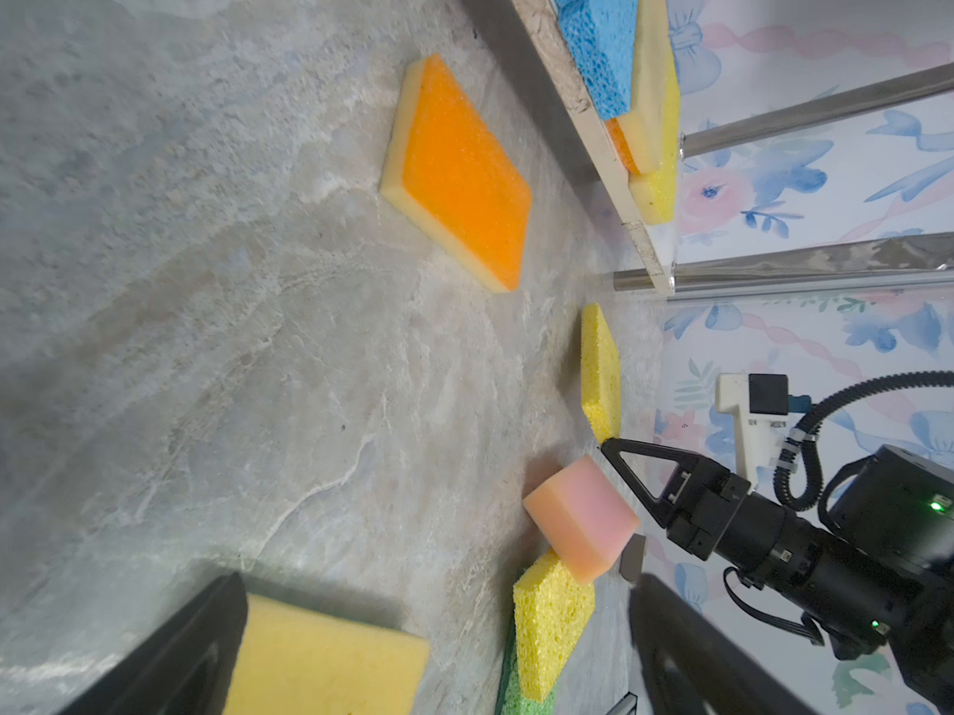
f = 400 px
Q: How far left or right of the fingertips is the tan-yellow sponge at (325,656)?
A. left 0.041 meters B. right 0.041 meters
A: A
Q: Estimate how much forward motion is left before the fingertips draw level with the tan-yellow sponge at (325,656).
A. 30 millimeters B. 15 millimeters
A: A
